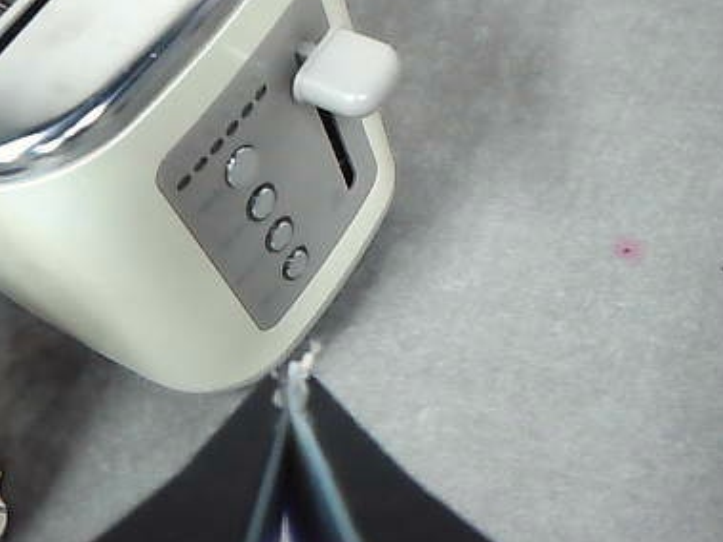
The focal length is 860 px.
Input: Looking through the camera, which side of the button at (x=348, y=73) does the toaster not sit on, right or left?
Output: right
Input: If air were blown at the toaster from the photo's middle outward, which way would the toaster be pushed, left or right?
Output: left
